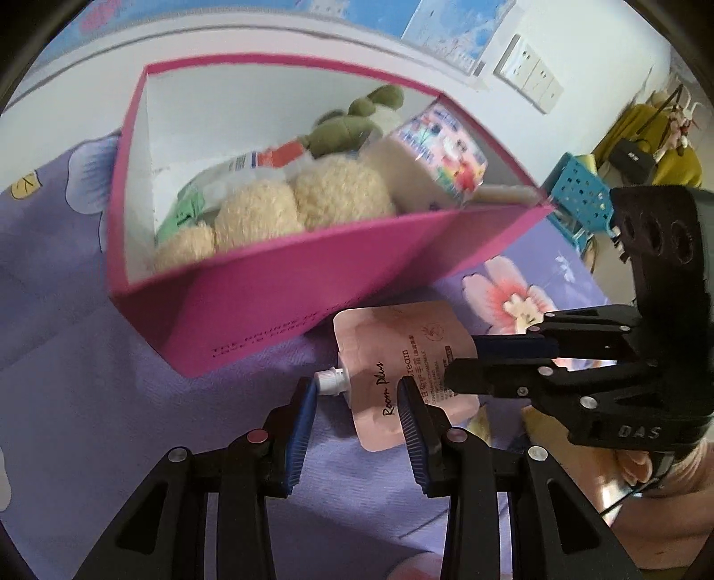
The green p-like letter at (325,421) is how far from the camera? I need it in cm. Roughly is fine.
I can't see the green p-like letter here.
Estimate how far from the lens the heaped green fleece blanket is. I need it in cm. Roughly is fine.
This photo doesn't show any heaped green fleece blanket.
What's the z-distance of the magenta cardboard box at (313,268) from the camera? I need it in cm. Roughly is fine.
8 cm
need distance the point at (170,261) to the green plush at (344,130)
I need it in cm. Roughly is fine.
14 cm
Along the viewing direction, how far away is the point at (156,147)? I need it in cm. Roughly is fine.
14 cm
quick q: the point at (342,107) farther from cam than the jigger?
I can't see the jigger here.
